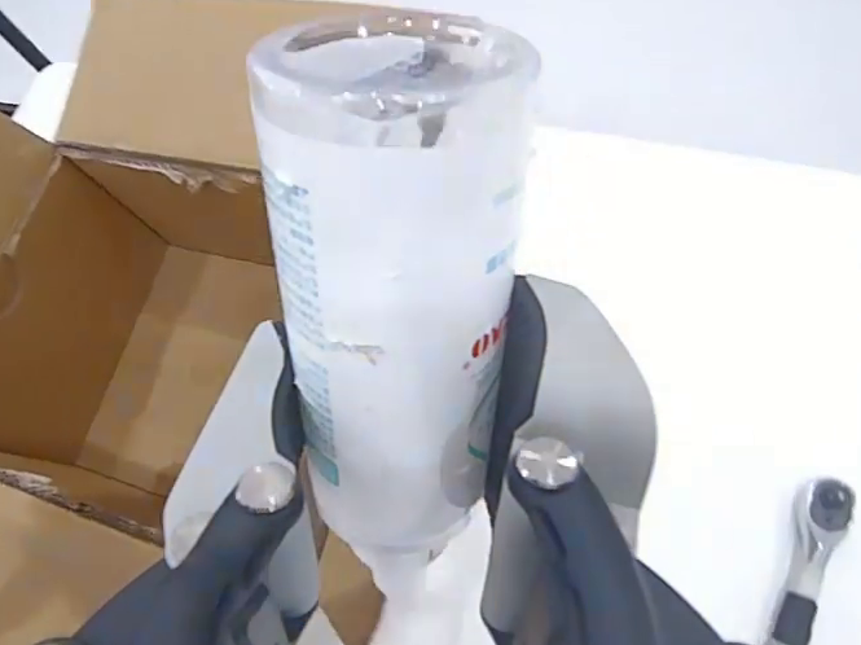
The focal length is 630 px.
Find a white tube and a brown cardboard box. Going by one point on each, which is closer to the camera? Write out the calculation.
White tube: at (394, 127), depth ≈ 7.5 cm
Brown cardboard box: at (55, 316), depth ≈ 48.8 cm
Comparison: 7.5 < 48.8
Answer: white tube
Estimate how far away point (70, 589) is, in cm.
32.8
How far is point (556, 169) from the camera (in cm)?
53.7
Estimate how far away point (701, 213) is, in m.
0.500
